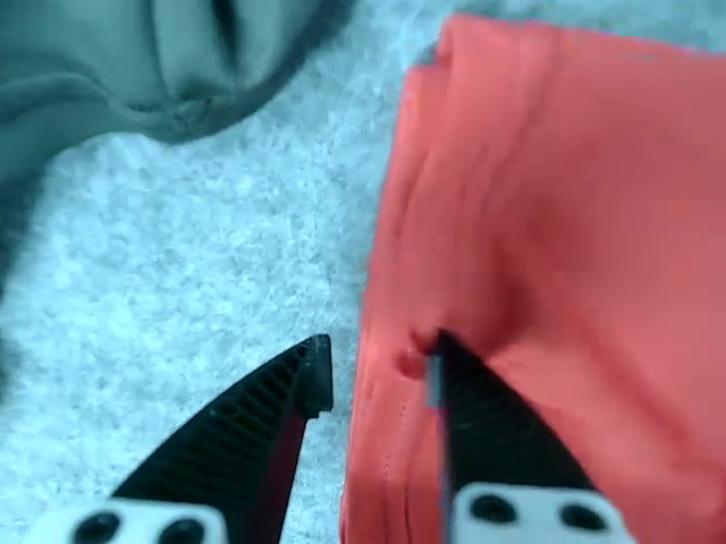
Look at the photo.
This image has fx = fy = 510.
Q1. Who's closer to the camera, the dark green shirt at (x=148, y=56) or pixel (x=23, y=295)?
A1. the dark green shirt at (x=148, y=56)

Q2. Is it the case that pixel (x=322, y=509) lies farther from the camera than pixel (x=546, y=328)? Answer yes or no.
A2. yes

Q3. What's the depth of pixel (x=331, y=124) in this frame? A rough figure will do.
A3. approx. 4 inches

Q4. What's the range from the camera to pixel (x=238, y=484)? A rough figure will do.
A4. approx. 3 inches

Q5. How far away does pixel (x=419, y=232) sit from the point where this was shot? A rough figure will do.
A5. approx. 4 inches

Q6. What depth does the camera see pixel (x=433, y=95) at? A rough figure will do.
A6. approx. 4 inches

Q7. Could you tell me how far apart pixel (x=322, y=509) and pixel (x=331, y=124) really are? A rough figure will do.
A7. approx. 5 inches

